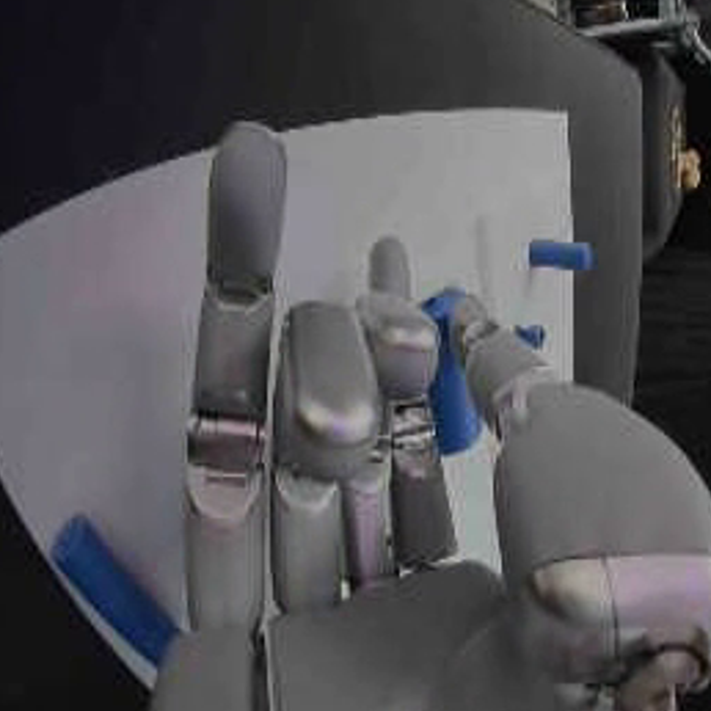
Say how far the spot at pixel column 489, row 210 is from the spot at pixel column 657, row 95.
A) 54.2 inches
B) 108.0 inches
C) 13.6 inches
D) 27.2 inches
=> A)
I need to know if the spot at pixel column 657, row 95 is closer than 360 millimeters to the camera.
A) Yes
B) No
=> B)
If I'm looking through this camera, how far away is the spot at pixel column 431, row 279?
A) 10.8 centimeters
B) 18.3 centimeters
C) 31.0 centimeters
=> B)
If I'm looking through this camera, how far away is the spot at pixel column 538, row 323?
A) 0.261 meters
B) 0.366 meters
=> A)
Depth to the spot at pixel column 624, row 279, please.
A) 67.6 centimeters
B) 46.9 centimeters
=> B)
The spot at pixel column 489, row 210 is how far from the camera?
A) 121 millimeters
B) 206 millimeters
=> B)
